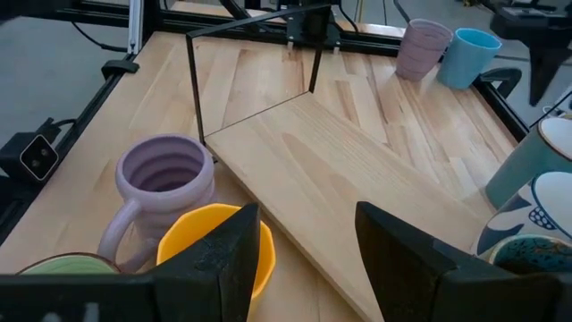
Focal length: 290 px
(1) Is the blue mug at pixel <475, 46> small enough across to fit a 11 centimetres opening?
Solution: Yes
